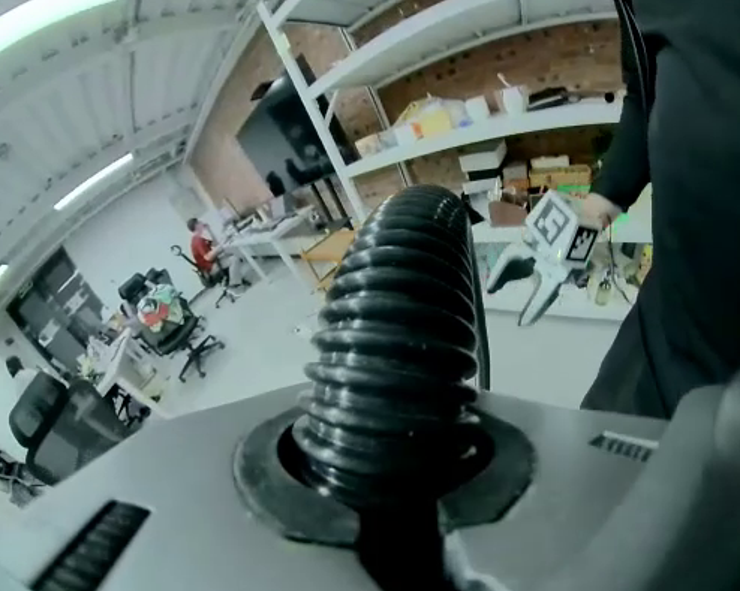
<question>Is the spot at (x=555, y=234) further away from the camera than the spot at (x=549, y=171)? Reply YES or NO.</question>
<answer>NO.</answer>
<question>How far away does the spot at (x=516, y=222) sit from the point where this was shot? In centimeters, please. Just the number.</question>
<answer>79.2</answer>
<question>which of the spot at (x=280, y=267) and the spot at (x=508, y=69) does the camera see from farther away</question>
<answer>spot at (x=280, y=267)</answer>
<question>Checking: how far is the spot at (x=286, y=279) from my camera right now? In centimeters, please. Just the number.</question>
<answer>305.7</answer>
<question>Quick one: depth of the spot at (x=301, y=234)? In centimeters, please. Just the number.</question>
<answer>294.3</answer>
<question>Please compute the straight-line distance between the spot at (x=286, y=279) and the spot at (x=301, y=234). In centimeters, please. Just the number.</question>
<answer>65.7</answer>
